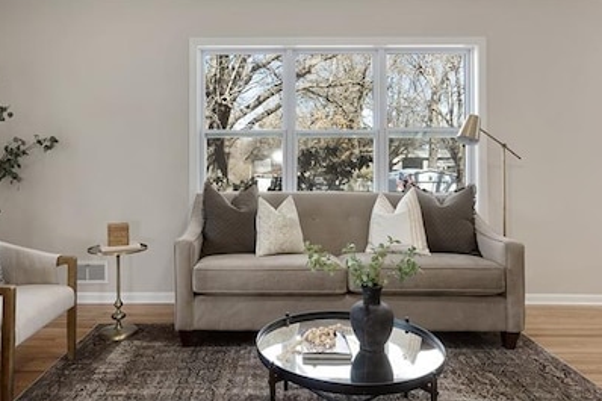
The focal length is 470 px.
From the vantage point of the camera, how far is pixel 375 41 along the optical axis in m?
3.81

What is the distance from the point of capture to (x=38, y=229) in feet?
12.4

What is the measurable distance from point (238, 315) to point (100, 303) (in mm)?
1506

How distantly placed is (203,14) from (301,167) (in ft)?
4.91

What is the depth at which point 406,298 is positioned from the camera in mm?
3006

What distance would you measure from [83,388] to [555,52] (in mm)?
4082

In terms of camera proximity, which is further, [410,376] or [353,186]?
[353,186]

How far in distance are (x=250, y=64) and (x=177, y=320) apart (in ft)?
7.02

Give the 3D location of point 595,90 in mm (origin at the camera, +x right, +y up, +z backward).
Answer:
(2356, 897, -3881)

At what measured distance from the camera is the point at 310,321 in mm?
2428

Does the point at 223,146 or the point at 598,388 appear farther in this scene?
the point at 223,146

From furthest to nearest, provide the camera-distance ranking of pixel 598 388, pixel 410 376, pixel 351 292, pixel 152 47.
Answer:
pixel 152 47 > pixel 351 292 > pixel 598 388 > pixel 410 376

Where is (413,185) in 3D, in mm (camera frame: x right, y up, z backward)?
(887, 128, -3806)

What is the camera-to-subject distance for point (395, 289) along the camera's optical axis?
298 cm

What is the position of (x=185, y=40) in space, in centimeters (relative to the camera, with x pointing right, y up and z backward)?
(-95, 132, -375)

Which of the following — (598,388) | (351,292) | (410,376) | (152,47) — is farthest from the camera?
(152,47)

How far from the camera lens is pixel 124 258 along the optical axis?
382 centimetres

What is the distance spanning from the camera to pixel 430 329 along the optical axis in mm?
3026

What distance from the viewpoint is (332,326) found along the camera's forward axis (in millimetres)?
2275

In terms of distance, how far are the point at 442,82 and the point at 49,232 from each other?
3482mm

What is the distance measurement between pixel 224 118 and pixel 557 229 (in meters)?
2.85

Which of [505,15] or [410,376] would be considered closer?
[410,376]

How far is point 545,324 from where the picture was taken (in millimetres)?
3495
